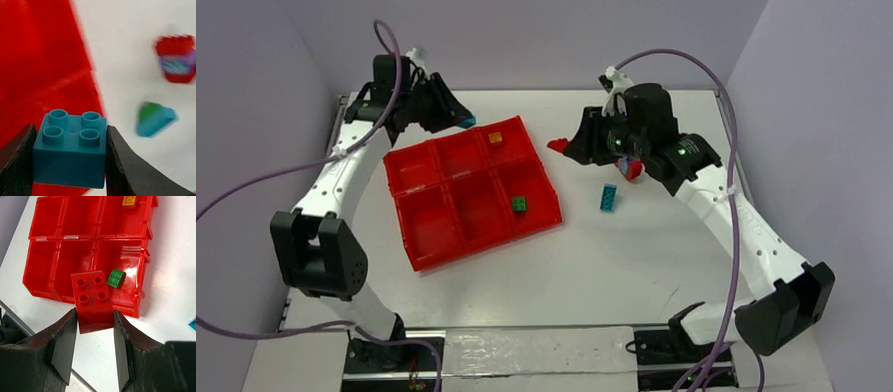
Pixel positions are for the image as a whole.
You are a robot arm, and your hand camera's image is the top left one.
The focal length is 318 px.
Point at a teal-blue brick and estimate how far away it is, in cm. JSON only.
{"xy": [70, 147], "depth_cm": 13.1}
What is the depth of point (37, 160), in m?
0.131
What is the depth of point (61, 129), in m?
0.138
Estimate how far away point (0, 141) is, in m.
0.298
